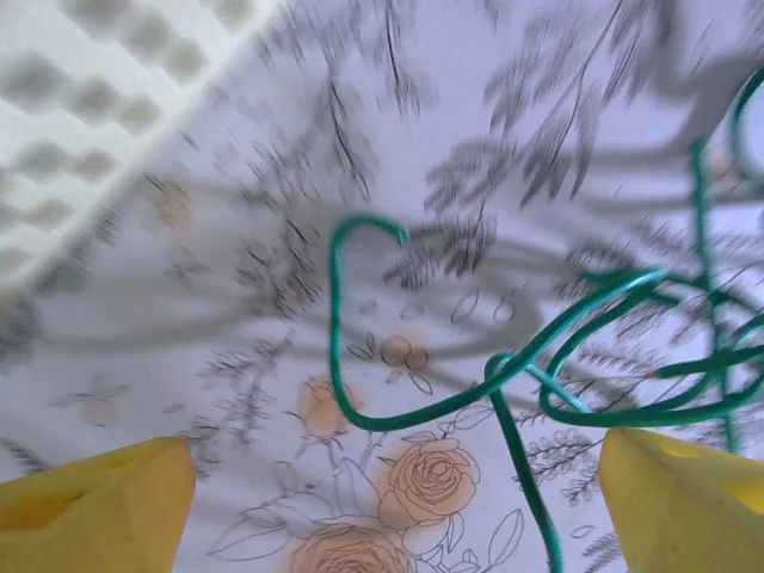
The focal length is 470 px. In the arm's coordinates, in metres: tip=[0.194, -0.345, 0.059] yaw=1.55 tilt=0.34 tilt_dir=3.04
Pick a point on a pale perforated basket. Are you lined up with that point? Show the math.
Pale perforated basket: pixel (102, 76)
Going straight down, the gripper lands at: (389, 391)
Offset right in the picture: about -0.069 m
Offset up in the picture: about 0.084 m
Picture right, in the arm's axes = (cos(yaw), sin(yaw)) = (cos(1.55), sin(1.55)) = (0.021, 1.000)
Picture up, in the arm's axes = (-sin(yaw), cos(yaw)) = (-1.000, 0.021)
Move = offset right * picture right + offset up * picture up = -0.069 * (0.021, 1.000) + 0.084 * (-1.000, 0.021) = (-0.085, -0.067) m
New position = tip + move = (0.194, -0.345) + (-0.085, -0.067) = (0.109, -0.412) m
Length of the move = sqrt((-0.085)^2 + (-0.067)^2) = 0.108 m
Lined up (within 0.02 m)? 0.108 >= 0.02, so no
